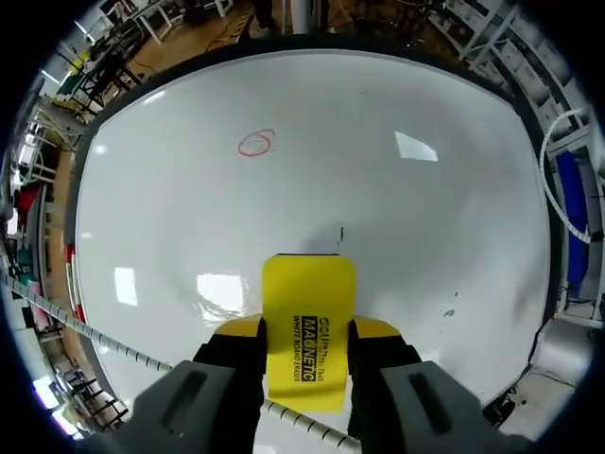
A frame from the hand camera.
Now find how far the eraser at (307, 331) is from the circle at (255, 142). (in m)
0.162 m
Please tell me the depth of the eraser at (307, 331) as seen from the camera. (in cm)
9.2 cm
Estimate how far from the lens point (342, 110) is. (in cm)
17.0 cm
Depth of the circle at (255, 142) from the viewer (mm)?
169 mm
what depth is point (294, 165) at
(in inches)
6.6 in
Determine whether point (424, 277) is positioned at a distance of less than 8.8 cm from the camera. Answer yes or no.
no
